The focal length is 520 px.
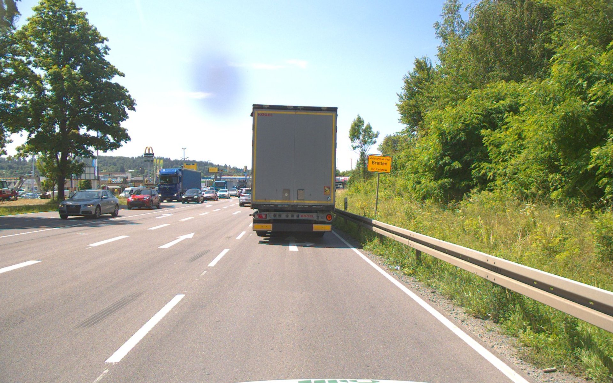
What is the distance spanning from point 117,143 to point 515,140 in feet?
141

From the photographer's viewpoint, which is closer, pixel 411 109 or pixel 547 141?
pixel 547 141

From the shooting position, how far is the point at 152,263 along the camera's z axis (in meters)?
10.9

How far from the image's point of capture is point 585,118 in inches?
483

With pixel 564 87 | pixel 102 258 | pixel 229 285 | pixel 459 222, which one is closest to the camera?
pixel 229 285

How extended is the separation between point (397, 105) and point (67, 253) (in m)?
51.7

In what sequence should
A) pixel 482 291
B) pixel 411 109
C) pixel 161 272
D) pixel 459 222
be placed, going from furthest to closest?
pixel 411 109 > pixel 459 222 > pixel 161 272 > pixel 482 291

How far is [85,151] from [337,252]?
41.7m

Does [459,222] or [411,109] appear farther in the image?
[411,109]

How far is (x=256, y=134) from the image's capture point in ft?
49.4

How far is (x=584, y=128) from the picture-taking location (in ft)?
41.0

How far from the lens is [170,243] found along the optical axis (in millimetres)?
14881

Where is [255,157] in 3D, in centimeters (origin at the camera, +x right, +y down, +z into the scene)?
(-165, -87, 1515)

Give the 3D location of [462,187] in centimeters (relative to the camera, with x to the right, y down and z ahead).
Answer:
(592, -3, 2024)

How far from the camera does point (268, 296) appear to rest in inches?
304

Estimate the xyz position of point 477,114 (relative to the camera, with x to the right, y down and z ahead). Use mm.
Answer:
(6723, -2842, 20885)

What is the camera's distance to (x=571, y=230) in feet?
35.1

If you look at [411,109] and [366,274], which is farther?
[411,109]

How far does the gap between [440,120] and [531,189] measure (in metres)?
9.32

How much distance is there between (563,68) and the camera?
13.8 meters

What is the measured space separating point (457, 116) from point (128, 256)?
1385 centimetres

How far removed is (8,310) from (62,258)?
5145 mm

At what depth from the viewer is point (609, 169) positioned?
1166 cm
